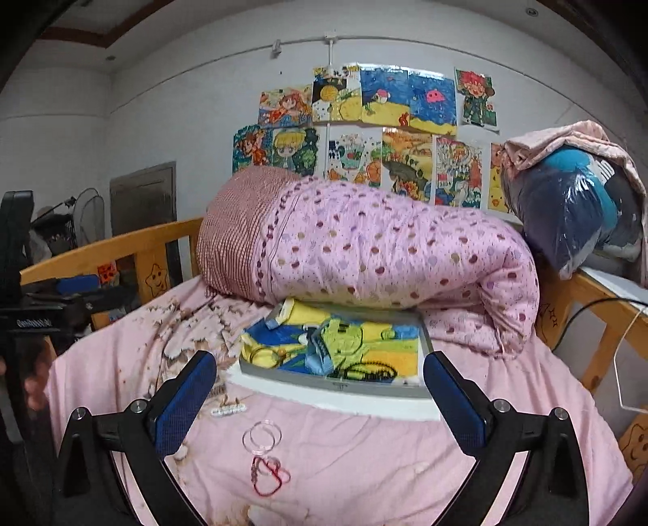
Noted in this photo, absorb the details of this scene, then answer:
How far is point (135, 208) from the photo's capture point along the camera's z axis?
4.822 ft

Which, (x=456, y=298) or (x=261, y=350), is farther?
(x=456, y=298)

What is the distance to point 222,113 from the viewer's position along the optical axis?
1144 millimetres

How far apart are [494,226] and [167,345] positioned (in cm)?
74.8

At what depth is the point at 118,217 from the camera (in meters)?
1.533

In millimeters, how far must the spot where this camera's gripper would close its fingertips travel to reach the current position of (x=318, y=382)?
281

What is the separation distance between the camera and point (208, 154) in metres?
1.244

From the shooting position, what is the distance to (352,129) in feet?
3.466

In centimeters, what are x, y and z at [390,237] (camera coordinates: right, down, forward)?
(15.6, -9.8, 52.3)

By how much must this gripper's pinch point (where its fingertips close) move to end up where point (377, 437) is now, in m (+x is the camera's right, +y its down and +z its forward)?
(0.080, 0.181, 0.163)

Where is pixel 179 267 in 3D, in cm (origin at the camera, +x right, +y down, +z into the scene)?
(-100.6, -10.4, 159.5)

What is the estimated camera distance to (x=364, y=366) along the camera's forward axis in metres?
0.443

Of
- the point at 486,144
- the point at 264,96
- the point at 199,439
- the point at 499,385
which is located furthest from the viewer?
the point at 264,96

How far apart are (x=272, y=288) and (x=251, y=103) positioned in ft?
3.831

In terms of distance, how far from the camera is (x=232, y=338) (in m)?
0.493

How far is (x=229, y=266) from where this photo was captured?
0.627 m

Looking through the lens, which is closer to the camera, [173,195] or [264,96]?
[264,96]

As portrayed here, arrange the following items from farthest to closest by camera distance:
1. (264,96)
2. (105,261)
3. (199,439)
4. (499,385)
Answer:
(264,96)
(105,261)
(499,385)
(199,439)

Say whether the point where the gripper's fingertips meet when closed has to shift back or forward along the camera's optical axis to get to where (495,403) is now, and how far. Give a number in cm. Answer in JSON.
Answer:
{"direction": "back", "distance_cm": 6.7}

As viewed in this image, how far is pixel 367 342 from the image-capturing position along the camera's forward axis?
1.687 ft

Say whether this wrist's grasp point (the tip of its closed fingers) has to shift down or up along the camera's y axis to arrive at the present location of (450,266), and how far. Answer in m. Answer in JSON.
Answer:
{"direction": "up", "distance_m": 0.068}

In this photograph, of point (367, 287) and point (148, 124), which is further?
point (148, 124)

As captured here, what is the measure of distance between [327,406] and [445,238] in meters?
0.384

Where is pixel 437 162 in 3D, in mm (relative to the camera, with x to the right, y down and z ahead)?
(581, -588, 1022)

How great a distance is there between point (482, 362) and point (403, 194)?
3.046 feet

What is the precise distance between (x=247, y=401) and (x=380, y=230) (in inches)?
17.34

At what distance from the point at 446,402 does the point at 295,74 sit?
4.898ft
